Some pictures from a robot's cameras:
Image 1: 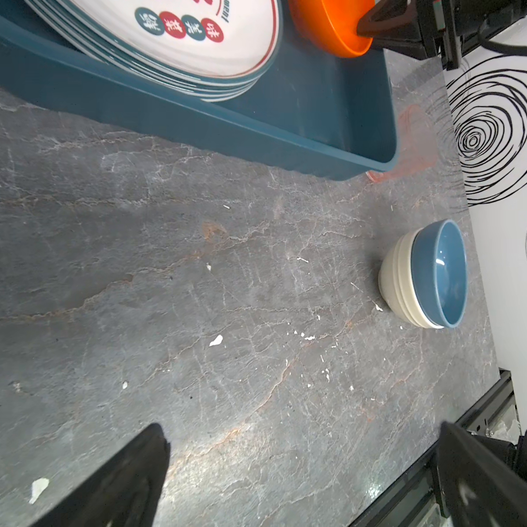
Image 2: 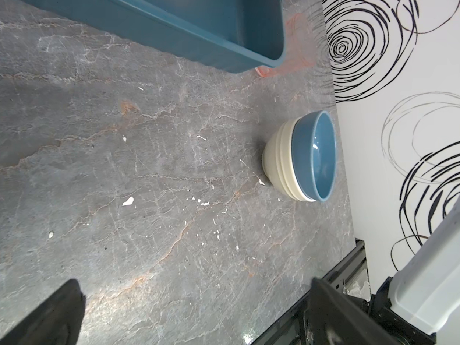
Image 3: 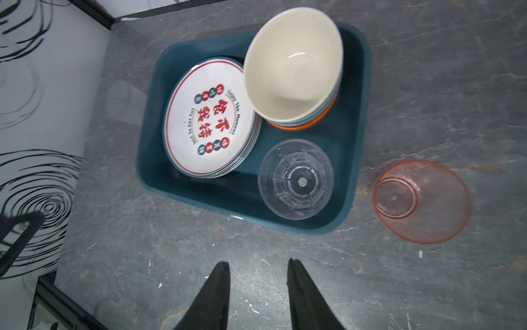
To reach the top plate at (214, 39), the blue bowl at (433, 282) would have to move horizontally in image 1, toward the left.
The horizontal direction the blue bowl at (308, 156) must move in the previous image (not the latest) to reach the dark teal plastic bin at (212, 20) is left.
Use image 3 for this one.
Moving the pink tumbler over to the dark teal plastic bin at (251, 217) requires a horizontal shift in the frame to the left.
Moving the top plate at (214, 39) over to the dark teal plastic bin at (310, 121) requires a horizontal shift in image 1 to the right.
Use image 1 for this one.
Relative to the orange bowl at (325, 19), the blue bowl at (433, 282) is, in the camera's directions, 112 mm right, 238 mm down and 17 mm forward.
